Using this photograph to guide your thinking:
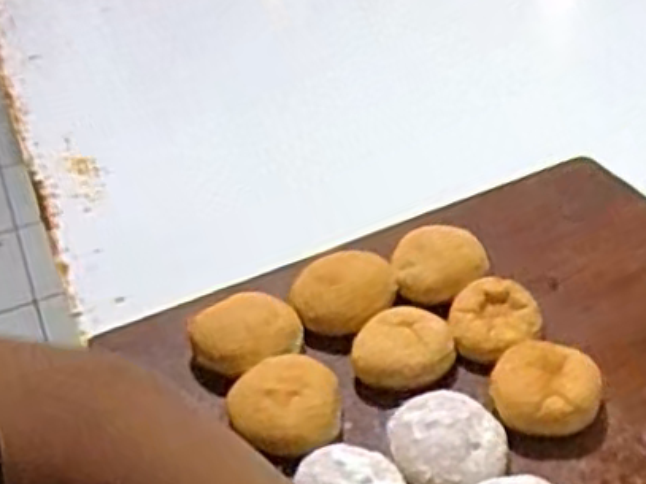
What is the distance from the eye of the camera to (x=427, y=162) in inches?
76.01

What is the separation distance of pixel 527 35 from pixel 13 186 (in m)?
1.588

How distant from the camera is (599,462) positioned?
73.3 centimetres

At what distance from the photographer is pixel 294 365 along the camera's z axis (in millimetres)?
786

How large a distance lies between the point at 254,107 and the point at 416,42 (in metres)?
0.329

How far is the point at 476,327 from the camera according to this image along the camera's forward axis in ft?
2.713

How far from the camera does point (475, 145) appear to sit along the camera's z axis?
189.2cm

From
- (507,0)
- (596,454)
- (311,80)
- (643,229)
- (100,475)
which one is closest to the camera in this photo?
(100,475)

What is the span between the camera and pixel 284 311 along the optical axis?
33.40 inches

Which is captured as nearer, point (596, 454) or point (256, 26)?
point (596, 454)

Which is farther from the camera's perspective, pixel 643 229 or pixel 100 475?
pixel 643 229

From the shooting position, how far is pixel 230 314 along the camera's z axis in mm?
836

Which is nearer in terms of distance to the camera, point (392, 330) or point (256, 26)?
point (392, 330)

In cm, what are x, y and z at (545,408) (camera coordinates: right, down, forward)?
(17.0, 12.7, 73.6)

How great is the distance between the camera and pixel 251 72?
1778 millimetres

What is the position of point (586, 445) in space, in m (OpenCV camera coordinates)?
(0.205, 0.157, 0.748)

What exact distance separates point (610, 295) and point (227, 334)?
1.149 ft

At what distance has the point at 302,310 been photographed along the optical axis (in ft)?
2.809

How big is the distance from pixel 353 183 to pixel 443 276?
3.464 ft

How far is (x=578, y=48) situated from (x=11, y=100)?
942 millimetres

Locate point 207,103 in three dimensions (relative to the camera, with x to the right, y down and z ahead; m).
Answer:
(-0.213, -0.257, 1.791)

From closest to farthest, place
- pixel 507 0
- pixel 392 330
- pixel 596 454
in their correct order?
pixel 596 454
pixel 392 330
pixel 507 0

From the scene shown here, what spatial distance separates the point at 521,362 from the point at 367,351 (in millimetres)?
130
